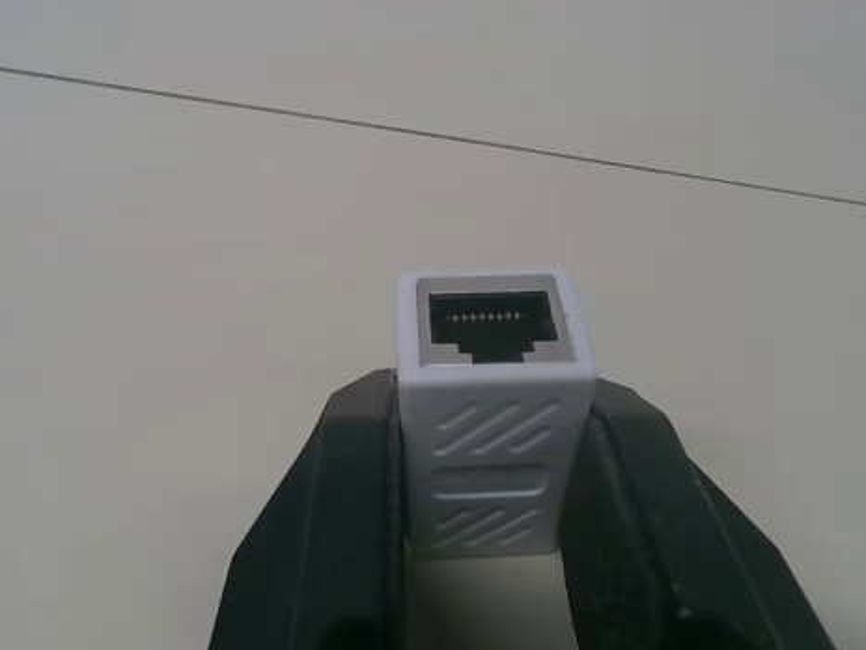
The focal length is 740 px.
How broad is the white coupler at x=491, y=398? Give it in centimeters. About 2.0 cm.
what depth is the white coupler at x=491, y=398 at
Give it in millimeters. About 78 mm.
